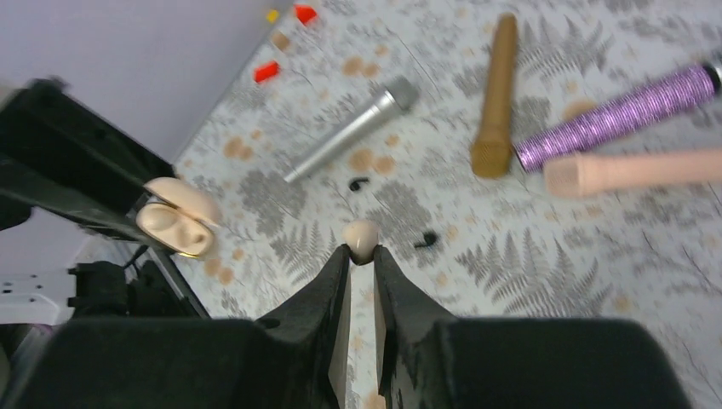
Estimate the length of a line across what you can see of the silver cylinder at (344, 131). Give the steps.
Actual span: about 21.5 cm
Edge pixels: (292, 167), (413, 86)
Span in the image = sqrt((413 - 292)^2 + (167 - 86)^2) = 146 px
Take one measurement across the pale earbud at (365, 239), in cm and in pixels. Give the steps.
Actual span: about 1.3 cm
Edge pixels: (349, 247), (378, 234)
Span in the image = sqrt((378 - 349)^2 + (247 - 234)^2) = 32 px
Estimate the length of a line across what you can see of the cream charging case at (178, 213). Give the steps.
Actual span: about 4.2 cm
Edge pixels: (162, 243), (194, 187)
Span in the image = sqrt((194 - 162)^2 + (243 - 187)^2) = 64 px
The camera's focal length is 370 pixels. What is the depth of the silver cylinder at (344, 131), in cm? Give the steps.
Depth = focal length * actual span / span in the image = 370 * 21.5 / 146 = 54.5 cm
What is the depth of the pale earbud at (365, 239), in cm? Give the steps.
Depth = focal length * actual span / span in the image = 370 * 1.3 / 32 = 15.0 cm
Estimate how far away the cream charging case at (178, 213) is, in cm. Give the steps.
Depth = focal length * actual span / span in the image = 370 * 4.2 / 64 = 24.3 cm
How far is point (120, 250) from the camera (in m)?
0.73
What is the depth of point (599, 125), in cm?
38.1
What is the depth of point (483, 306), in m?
0.41
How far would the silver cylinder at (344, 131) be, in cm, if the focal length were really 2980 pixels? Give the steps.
Depth = focal length * actual span / span in the image = 2980 * 21.5 / 146 = 438.8 cm
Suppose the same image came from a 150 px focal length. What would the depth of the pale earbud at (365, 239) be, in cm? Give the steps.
Depth = focal length * actual span / span in the image = 150 * 1.3 / 32 = 6.1 cm
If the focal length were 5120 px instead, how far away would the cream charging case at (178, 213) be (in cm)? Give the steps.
Depth = focal length * actual span / span in the image = 5120 * 4.2 / 64 = 336.0 cm
